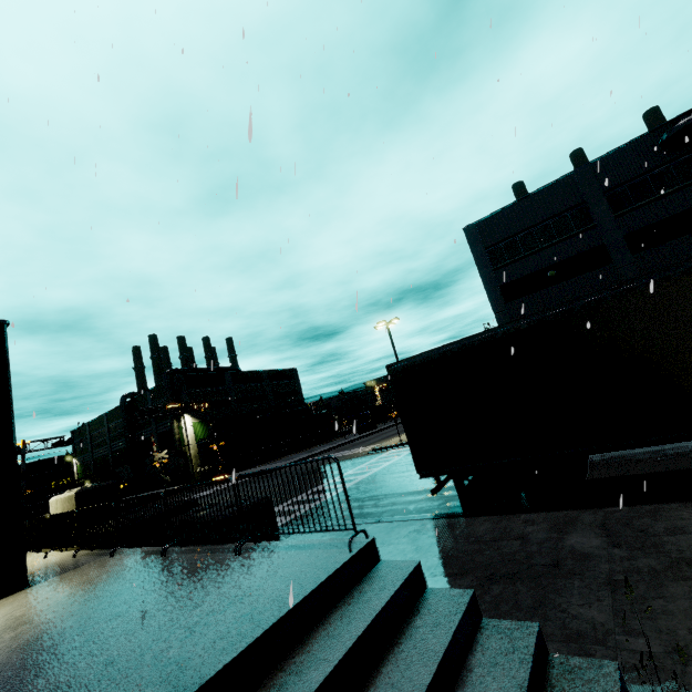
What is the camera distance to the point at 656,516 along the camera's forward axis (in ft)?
18.5

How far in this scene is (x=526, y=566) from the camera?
5.22 m

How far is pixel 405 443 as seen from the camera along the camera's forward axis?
1010 inches

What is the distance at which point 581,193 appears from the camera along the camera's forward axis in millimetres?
24479

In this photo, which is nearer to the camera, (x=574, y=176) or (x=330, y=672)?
(x=330, y=672)

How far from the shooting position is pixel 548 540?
580 cm

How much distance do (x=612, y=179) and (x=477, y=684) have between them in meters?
30.0

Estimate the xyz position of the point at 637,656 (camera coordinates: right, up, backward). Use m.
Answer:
(2.68, -2.86, -3.24)

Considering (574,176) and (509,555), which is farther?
(574,176)

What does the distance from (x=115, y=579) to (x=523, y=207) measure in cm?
3036

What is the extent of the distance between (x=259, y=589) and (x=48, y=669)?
1800mm

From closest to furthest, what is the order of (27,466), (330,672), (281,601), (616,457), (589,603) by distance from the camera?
(330,672), (281,601), (589,603), (616,457), (27,466)

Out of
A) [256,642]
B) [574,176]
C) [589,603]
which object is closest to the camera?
[256,642]

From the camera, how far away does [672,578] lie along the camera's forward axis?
4.12m

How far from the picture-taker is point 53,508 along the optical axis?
9.78 meters

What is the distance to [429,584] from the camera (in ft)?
18.0

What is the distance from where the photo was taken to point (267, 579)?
3660 mm

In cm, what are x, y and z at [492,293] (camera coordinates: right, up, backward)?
(1134, 399, -2749)

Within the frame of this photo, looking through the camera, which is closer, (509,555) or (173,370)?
(509,555)

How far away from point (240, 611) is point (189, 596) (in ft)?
3.52

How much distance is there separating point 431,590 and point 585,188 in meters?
28.9

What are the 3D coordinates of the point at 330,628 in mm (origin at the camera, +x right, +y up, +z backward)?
(-130, -2371, -2954)

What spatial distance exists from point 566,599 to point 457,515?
151 inches
